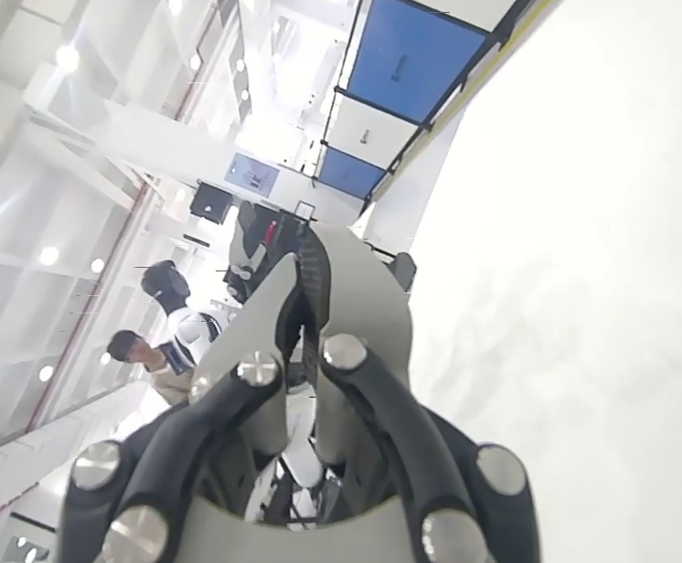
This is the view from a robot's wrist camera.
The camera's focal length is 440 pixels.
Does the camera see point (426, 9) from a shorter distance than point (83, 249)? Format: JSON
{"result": true}
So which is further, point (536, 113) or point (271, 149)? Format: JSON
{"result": "point (271, 149)"}
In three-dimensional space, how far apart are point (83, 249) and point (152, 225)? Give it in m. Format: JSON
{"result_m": 1.34}
